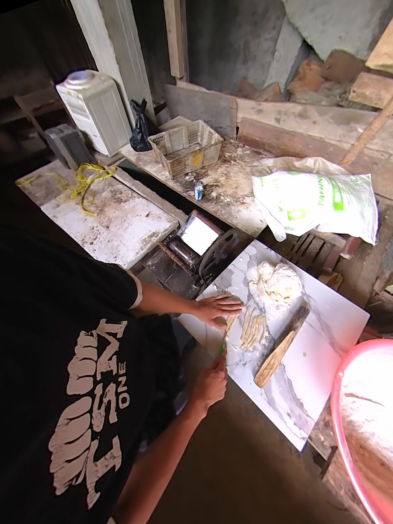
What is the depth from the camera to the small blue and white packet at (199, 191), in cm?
116.3
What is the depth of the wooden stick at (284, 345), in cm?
55.8
